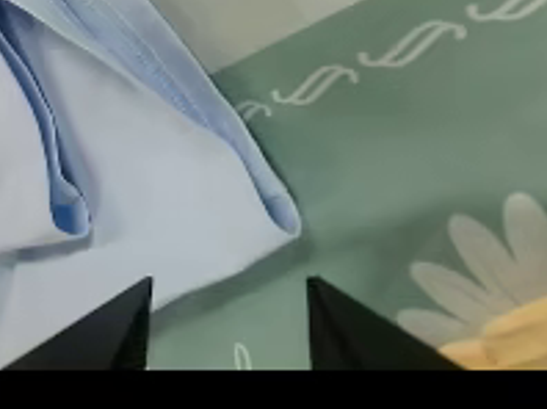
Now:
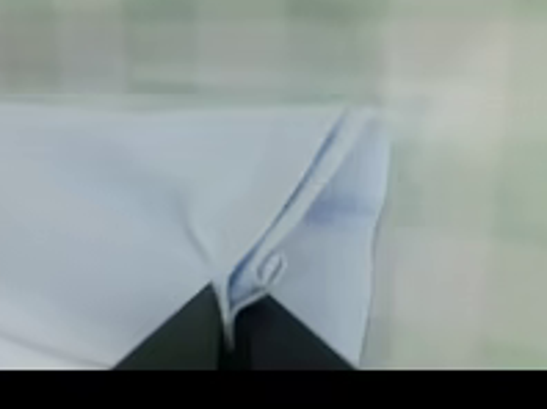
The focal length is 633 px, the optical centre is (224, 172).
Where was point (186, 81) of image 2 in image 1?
out of view
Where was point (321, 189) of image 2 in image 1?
out of view
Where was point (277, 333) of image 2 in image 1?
on the gripper
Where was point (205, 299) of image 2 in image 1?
on the gripper
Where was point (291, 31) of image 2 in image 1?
out of view
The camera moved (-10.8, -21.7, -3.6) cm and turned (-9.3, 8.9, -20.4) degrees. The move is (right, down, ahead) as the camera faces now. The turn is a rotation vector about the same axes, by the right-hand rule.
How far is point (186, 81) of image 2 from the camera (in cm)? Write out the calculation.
Same point in image 1: out of view, so can't triangulate
Depth ~ 28.4 cm
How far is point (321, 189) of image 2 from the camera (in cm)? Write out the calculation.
Same point in image 1: out of view, so can't triangulate
Depth ~ 25.7 cm
